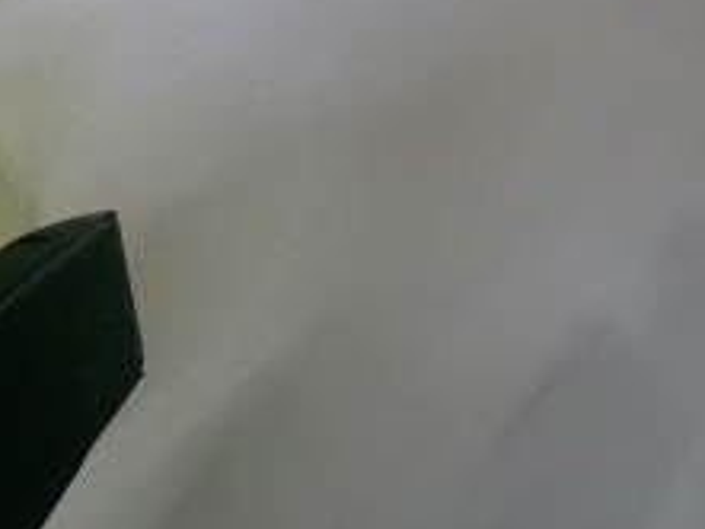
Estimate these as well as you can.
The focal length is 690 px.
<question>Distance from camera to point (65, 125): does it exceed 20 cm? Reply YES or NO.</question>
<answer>NO.</answer>
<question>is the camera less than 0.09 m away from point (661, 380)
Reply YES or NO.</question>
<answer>NO.</answer>
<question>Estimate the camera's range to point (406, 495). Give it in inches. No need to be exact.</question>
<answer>Approx. 4 in.</answer>
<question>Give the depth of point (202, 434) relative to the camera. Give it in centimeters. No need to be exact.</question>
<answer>Approx. 12 cm.</answer>
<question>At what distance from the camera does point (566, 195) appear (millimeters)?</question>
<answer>Approx. 131 mm.</answer>
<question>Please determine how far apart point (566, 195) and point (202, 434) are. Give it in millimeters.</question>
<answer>Approx. 80 mm.</answer>
